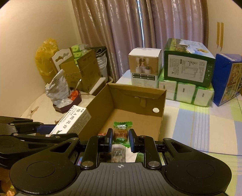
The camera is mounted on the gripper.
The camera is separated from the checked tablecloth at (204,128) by 33.6 cm.
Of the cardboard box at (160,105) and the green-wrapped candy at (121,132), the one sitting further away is the cardboard box.
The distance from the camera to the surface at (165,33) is 109.2 cm.
